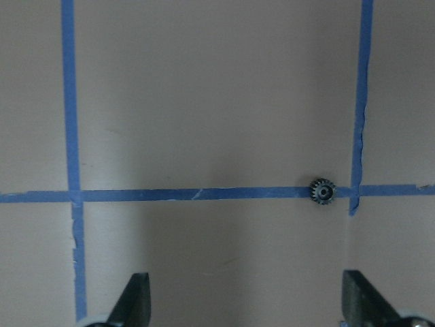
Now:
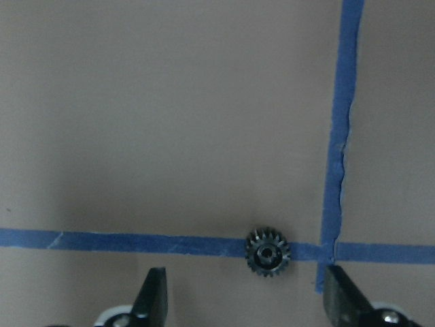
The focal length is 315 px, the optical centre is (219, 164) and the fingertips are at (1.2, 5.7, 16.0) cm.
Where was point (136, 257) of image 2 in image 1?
[245, 201]
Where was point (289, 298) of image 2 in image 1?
[333, 220]
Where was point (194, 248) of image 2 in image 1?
[279, 194]
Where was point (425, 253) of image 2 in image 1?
[408, 189]
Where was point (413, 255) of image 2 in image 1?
[402, 190]
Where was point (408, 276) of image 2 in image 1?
[400, 204]
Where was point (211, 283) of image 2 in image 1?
[289, 214]
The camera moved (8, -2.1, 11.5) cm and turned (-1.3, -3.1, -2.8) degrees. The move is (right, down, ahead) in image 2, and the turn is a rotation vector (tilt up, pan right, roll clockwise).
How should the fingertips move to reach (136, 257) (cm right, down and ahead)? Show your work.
In image 1: (245, 201)
Lens distortion: small
With the camera's turn undone = (245, 201) rotated by (1.3, 3.1, 2.8) degrees = (260, 196)
Shift in x = 260 - 136 = 124 px
Pixels from centre = 260 - 219 = 41 px
Depth = (focal length * move right - pixels from centre * move ahead) / shift = (315 * 8 - 41 * 11.5) / 124 = (2520 - 471.5) / 124 = 2048.5 / 124 = 16.5 cm
Right of the camera = (x - centre x) * depth / focal length = (136 - 219) * 16.5 / 315 = -4.3 cm
Down from the camera = (y - centre y) * depth / focal length = (257 - 164) * 16.5 / 315 = 4.9 cm
Offset = (right, down, depth) - fingertips = (-4.3, 4.9, 16.5) - (1.2, 5.7, 16.0) = (-5.5, -0.8, 0.5) cm
Between the fingers? no
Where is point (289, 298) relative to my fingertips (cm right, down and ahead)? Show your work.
In image 1: (333, 220)
Lens distortion: small
With the camera's turn undone = (333, 220) rotated by (1.3, 3.1, 2.8) degrees = (349, 220)
Shift in y = 220 - 298 = -78 px
Pixels from centre = 220 - 164 = 56 px
Depth = (focal length * move down - pixels from centre * move ahead) / shift = (315 * (-2.1) - 56 * 11.5) / (-78) = (-661.5 - 644) / (-78) = -1305.5 / (-78) = 16.7 cm
Right of the camera = (x - centre x) * depth / focal length = (289 - 219) * 16.7 / 315 = 3.7 cm
Down from the camera = (y - centre y) * depth / focal length = (298 - 164) * 16.7 / 315 = 7.1 cm
Offset = (right, down, depth) - fingertips = (3.7, 7.1, 16.7) - (1.2, 5.7, 16.0) = (2.5, 1.4, 0.7) cm
Between the fingers? maybe
